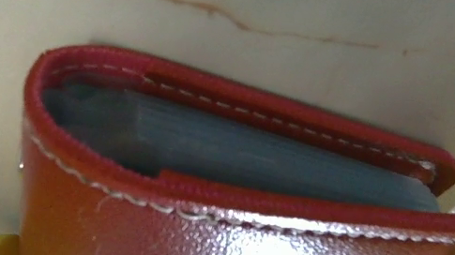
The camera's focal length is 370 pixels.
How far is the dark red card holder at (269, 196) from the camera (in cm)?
6.3
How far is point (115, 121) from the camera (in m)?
0.05
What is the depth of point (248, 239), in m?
0.05
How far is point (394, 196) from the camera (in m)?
0.06
